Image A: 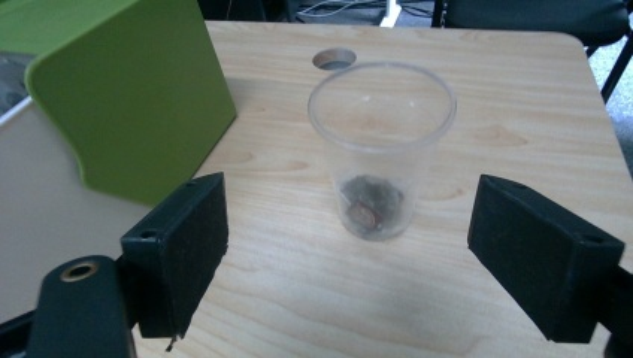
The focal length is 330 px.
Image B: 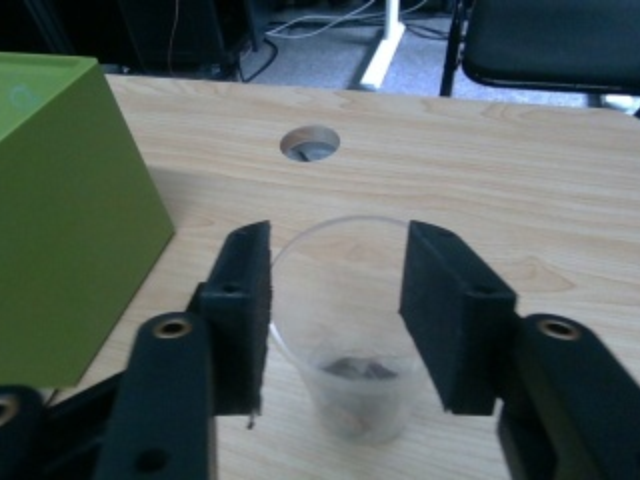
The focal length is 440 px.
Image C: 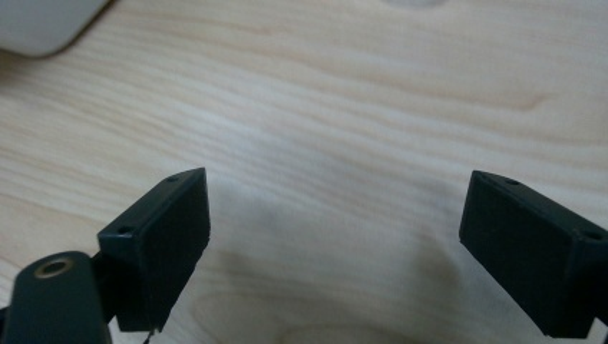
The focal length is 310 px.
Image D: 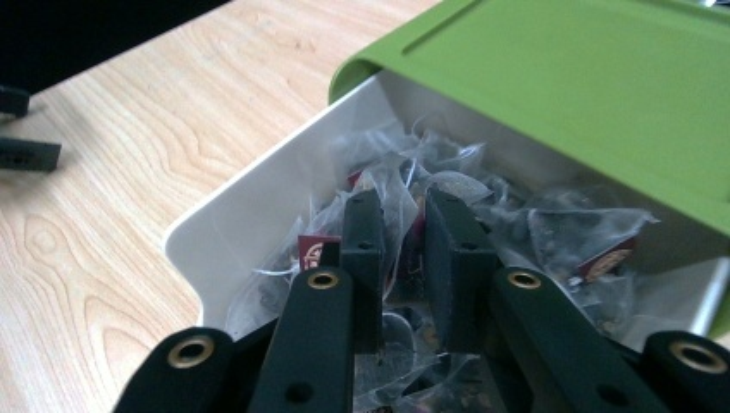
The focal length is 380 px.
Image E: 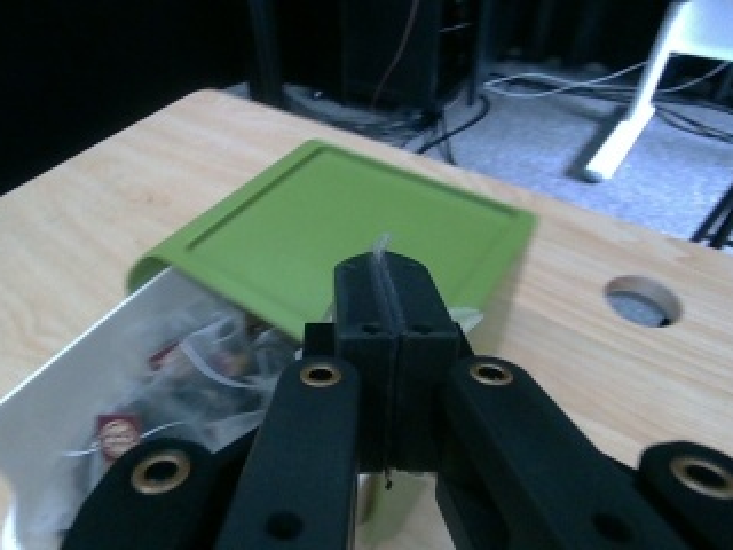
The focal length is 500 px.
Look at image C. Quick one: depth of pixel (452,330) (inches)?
3.8 inches
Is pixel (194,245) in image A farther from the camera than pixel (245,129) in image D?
no
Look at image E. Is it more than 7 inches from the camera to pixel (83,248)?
yes
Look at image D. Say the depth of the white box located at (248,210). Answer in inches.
5.6 inches
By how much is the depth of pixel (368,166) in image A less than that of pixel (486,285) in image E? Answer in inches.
2.2 inches
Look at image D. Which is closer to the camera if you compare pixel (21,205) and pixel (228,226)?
pixel (228,226)
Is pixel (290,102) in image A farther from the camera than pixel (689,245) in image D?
yes
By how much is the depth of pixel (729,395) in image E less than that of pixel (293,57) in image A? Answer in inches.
2.6 inches
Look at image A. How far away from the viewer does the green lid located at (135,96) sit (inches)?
7.9 inches
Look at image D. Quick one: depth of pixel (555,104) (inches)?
5.2 inches
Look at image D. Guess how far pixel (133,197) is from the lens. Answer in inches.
11.0 inches
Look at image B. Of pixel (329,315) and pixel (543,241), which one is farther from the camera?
pixel (543,241)
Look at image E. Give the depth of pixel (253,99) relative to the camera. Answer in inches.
61.2 inches
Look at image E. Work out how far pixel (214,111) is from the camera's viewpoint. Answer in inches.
23.4 inches
